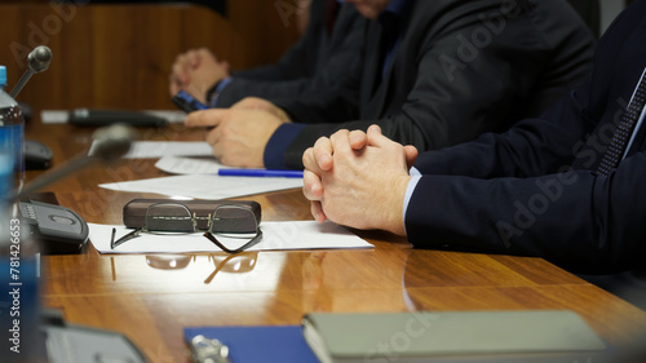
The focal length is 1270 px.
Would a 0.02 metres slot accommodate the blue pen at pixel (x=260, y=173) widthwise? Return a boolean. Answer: true
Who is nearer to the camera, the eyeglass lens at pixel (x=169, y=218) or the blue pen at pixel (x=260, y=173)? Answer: the eyeglass lens
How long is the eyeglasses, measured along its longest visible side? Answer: 0.15 metres
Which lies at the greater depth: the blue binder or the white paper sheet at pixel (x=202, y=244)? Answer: the white paper sheet
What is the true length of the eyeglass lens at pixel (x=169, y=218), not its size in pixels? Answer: 0.05 metres
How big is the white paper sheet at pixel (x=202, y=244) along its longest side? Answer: 0.28 metres
